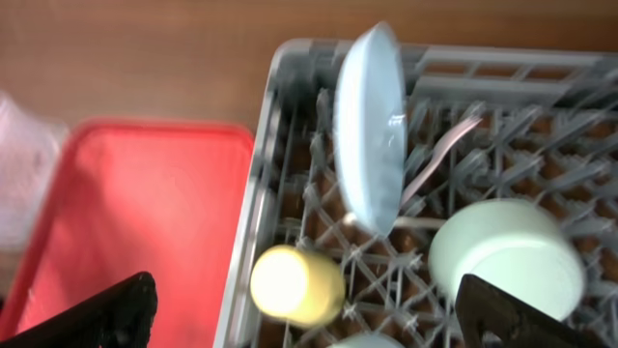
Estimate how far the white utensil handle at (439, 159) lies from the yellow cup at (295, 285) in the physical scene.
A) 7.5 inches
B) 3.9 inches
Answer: A)
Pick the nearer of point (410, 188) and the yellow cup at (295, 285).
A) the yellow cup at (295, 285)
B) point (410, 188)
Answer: A)
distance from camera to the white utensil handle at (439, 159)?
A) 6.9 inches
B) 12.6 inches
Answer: B)
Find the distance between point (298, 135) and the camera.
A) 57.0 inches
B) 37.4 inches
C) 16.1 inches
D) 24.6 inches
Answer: C)
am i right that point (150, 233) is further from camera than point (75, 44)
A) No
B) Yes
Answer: A)
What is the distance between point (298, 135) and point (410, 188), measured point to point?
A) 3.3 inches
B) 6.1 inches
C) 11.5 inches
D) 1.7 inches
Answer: B)
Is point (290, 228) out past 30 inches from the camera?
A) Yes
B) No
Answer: B)
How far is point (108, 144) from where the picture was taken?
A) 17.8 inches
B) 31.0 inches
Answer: A)
